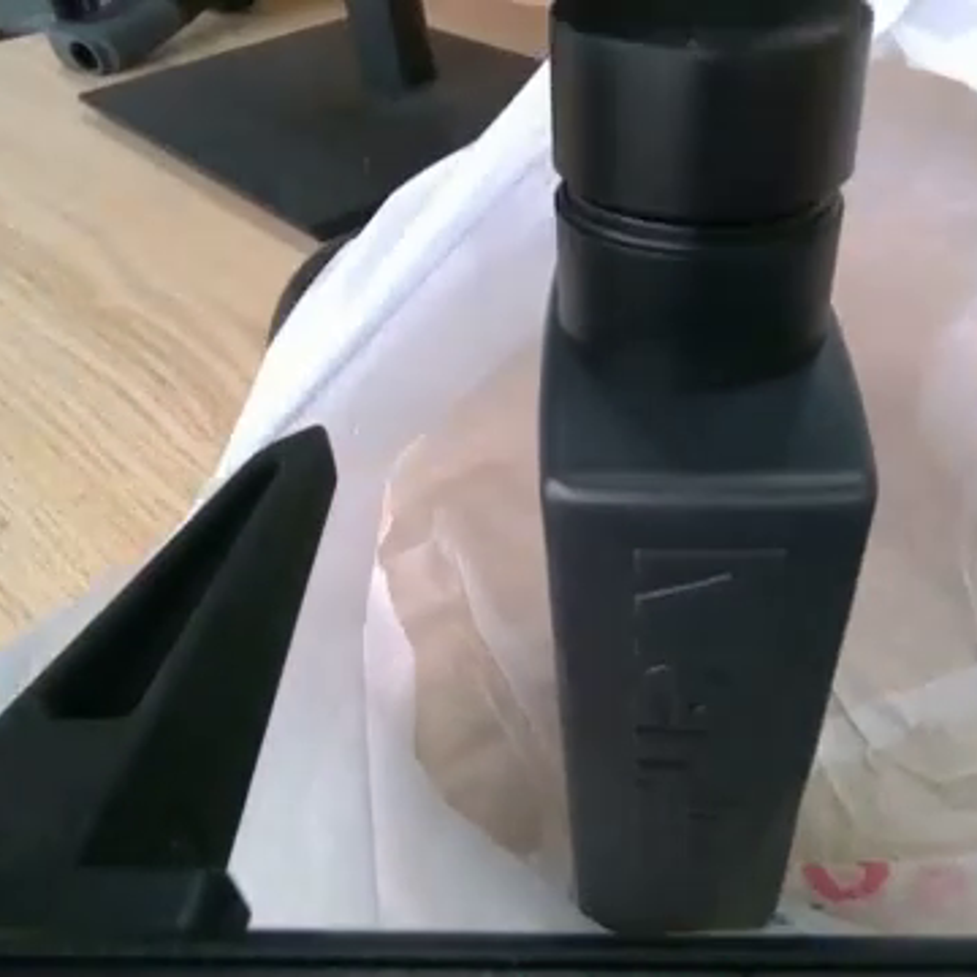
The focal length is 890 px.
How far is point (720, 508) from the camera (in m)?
0.084
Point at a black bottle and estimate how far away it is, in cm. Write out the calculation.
Location: (709, 457)
Edge pixels: (544, 466), (872, 466)
Apparent size = 872 - 544 = 328 px
Physical size ≈ 3.1 cm
Depth = focal length · physical size / apparent size = 890 · 3.1 / 328 = 8.4 cm
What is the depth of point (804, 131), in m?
0.078
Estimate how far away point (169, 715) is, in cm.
7.6
